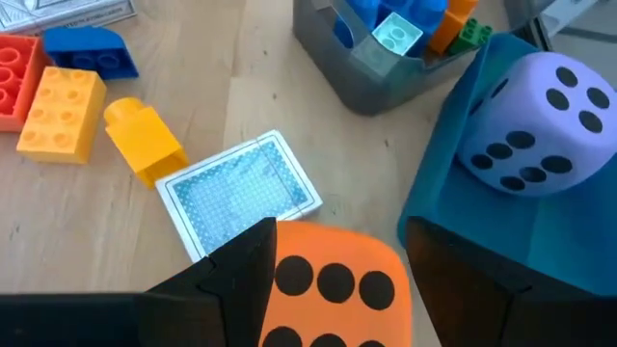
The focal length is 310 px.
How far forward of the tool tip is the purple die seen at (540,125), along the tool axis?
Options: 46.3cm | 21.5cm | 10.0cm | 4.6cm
10.0cm
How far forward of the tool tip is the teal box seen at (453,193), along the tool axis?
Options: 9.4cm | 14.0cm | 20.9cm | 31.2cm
14.0cm
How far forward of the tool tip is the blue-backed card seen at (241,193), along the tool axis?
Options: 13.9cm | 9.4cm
9.4cm
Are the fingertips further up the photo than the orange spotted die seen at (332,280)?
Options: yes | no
yes
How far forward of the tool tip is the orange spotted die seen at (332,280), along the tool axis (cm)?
1.6cm
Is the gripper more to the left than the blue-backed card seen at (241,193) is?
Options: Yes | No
No
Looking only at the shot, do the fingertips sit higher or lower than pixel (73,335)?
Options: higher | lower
higher
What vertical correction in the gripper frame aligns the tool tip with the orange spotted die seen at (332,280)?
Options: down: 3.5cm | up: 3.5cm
down: 3.5cm
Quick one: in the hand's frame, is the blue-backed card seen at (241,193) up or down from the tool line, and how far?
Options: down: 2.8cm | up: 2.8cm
down: 2.8cm
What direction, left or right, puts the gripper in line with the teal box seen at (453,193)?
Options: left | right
right
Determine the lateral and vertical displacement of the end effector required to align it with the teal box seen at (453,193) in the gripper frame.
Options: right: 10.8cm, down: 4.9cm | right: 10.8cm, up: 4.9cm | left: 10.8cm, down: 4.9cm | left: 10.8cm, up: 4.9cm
right: 10.8cm, down: 4.9cm
